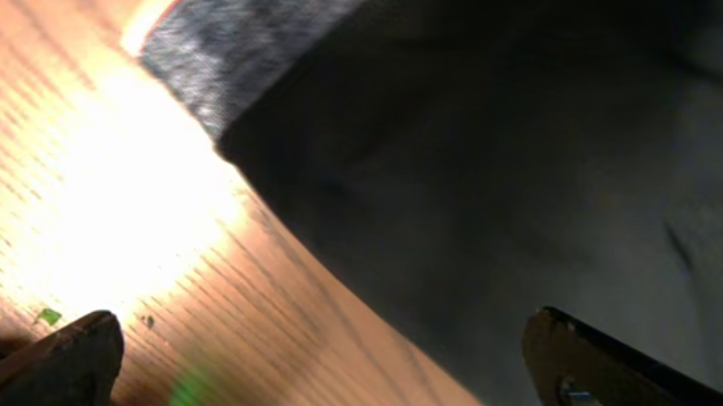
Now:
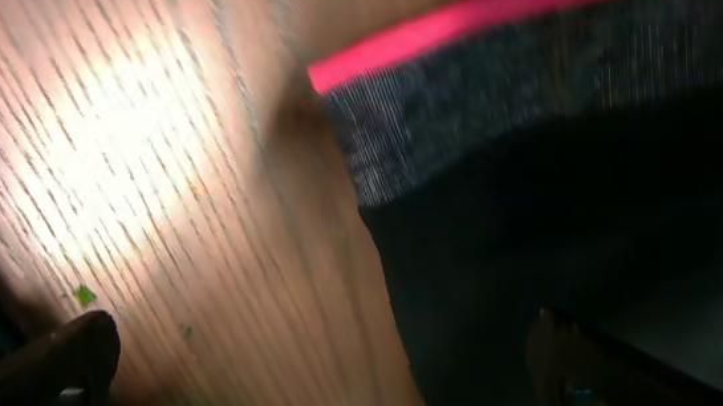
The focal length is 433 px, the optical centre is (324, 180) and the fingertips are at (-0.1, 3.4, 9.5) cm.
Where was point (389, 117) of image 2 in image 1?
[192, 54]
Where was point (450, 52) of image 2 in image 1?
out of view
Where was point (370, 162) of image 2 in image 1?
[197, 101]
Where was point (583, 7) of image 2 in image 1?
out of view
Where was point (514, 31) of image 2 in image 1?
out of view
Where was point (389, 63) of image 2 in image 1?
[174, 4]
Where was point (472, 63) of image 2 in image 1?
out of view
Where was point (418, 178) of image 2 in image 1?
[247, 99]
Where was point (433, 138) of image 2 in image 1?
[246, 57]
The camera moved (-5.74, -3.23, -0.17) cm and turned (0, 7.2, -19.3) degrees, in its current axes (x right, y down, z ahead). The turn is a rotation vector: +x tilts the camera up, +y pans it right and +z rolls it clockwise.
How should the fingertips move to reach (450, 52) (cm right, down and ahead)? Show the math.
In image 1: out of view, so can't triangulate
Depth by eye ≈ 12.7 cm
Right of the camera = (x - centre x) * depth / focal length = (450 - 324) * 12.7 / 433 = 3.7 cm
Down from the camera = (y - centre y) * depth / focal length = (52 - 180) * 12.7 / 433 = -3.8 cm
Offset = (right, down, depth) - fingertips = (3.7, -3.8, 12.7) - (-0.1, 3.4, 9.5) = (3.8, -7.2, 3.2) cm
Is that point where the fingertips would close? no
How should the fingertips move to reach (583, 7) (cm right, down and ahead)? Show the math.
In image 1: out of view, so can't triangulate
Depth by eye ≈ 12.5 cm
Right of the camera ≈ 7.6 cm
Down from the camera ≈ -5.1 cm
Offset = (right, down, depth) - fingertips = (7.6, -5.1, 12.5) - (-0.1, 3.4, 9.5) = (7.7, -8.5, 3.0) cm
Is that point where the fingertips would close? no
